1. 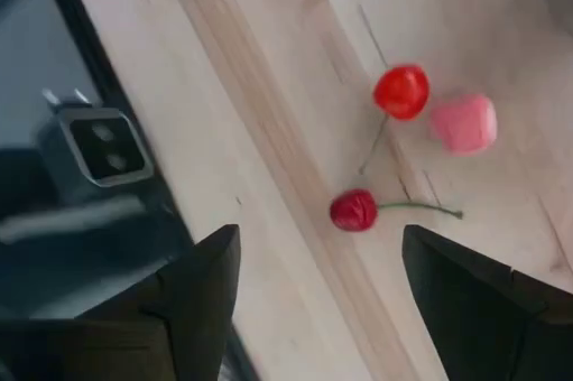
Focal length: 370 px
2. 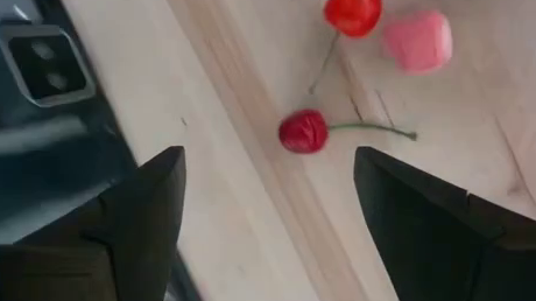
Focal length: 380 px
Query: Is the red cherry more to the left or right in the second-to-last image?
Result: right
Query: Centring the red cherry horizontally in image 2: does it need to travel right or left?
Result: left
